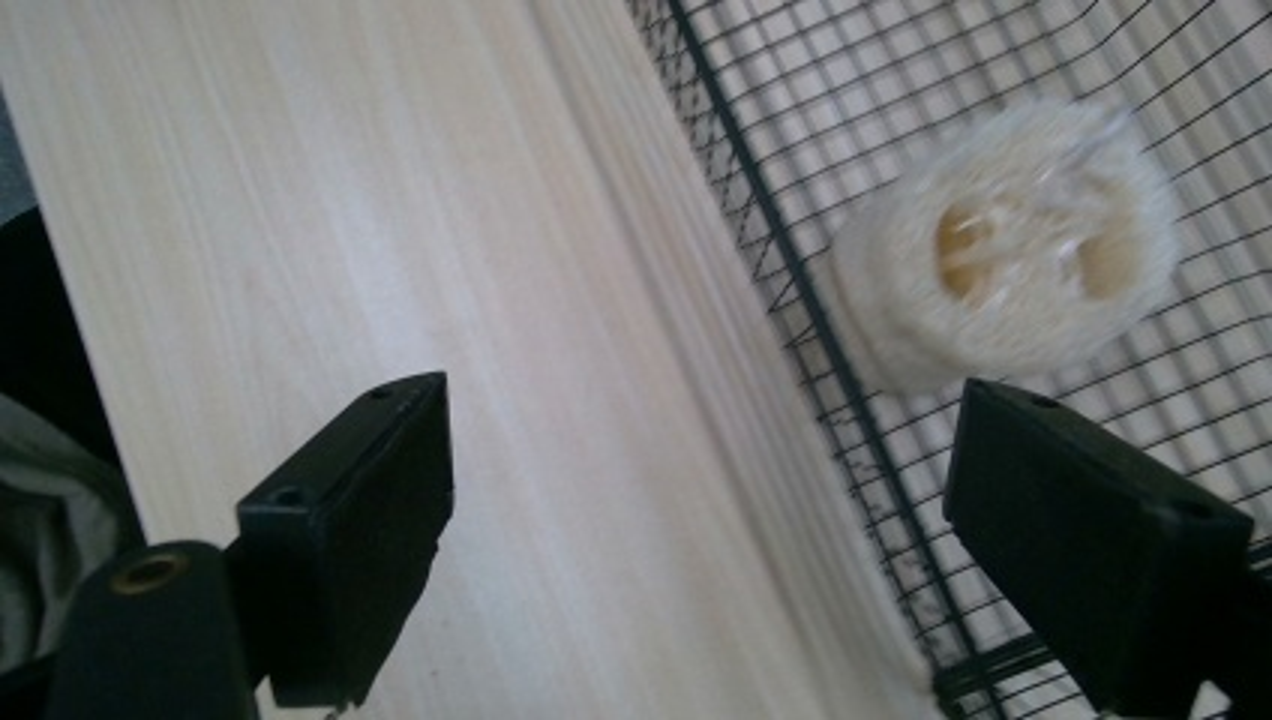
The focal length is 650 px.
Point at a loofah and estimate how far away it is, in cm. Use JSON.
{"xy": [1009, 268], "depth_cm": 14.9}
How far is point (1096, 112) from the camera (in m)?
0.144
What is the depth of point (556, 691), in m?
0.224
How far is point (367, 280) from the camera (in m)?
0.246
